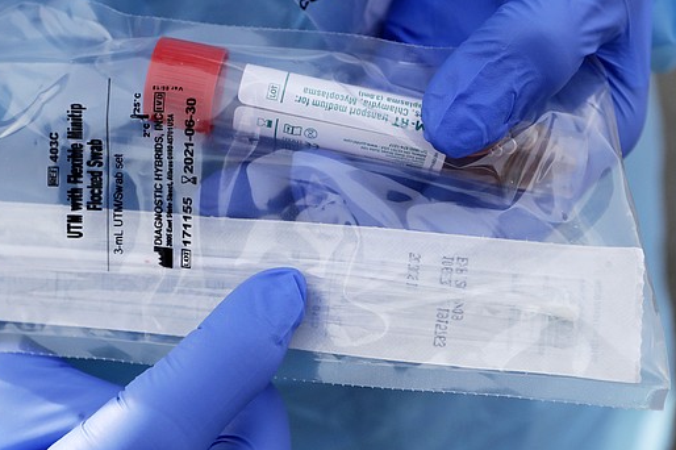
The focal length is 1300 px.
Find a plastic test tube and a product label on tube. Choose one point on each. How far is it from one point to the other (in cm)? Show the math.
Plastic test tube: pixel (322, 116), depth ≈ 30.0 cm
Product label on tube: pixel (333, 117), depth ≈ 29.9 cm
Gap in the image plane ≈ 0.2 cm
Depth gap = 30.0 - 29.9 = 0.1 cm
Distance = √(gap in the image plane² + depth gap²) = √(0.2² + 0.1²) = 0.2 cm
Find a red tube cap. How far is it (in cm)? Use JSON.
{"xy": [183, 82], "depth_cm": 30.4}
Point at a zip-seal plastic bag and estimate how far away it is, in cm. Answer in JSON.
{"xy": [196, 199], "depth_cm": 30.4}
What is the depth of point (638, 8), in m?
0.321
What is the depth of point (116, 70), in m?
0.316
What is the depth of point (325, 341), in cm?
29.6
